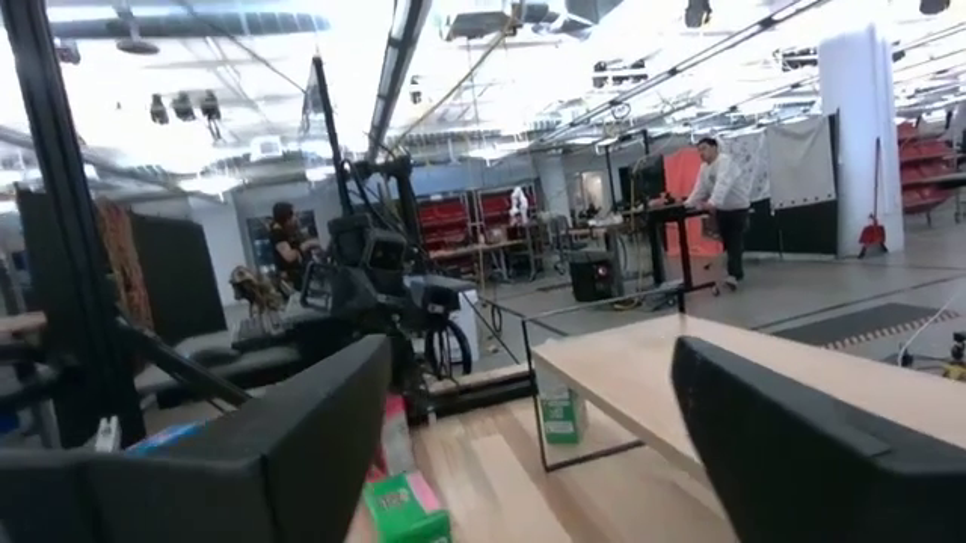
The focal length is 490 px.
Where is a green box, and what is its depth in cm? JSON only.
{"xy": [411, 518], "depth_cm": 31.1}
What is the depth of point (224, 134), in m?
4.535
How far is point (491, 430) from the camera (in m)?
0.655
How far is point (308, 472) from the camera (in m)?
0.069
